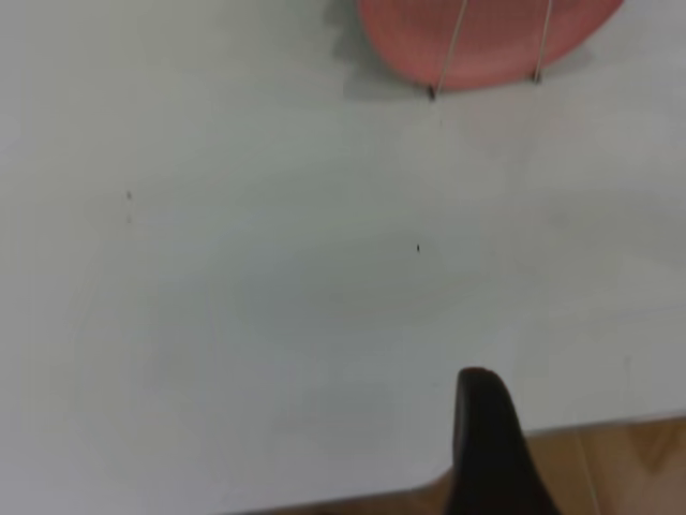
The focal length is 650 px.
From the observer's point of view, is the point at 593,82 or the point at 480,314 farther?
the point at 593,82

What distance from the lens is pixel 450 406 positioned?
1.384 ft

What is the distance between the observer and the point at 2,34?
0.560 m

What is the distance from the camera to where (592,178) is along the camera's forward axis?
0.488 metres

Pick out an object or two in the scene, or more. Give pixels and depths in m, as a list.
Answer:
- pink plate (482, 38): 0.493 m

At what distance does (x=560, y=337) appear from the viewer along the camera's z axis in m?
0.439

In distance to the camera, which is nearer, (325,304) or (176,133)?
(325,304)

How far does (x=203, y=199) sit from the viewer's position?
19.31 inches

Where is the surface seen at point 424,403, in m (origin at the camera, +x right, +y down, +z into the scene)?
(0.048, 0.089, 0.423)

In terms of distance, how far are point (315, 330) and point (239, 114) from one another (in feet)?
0.629

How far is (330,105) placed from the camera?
522 millimetres

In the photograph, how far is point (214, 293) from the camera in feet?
1.507

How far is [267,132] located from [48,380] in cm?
23.7

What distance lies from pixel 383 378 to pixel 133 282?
0.188 meters

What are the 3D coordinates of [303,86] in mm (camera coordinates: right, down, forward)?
(-37, -144, 531)

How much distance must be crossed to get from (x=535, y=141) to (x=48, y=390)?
0.388 metres

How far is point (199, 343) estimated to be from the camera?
44.4 cm
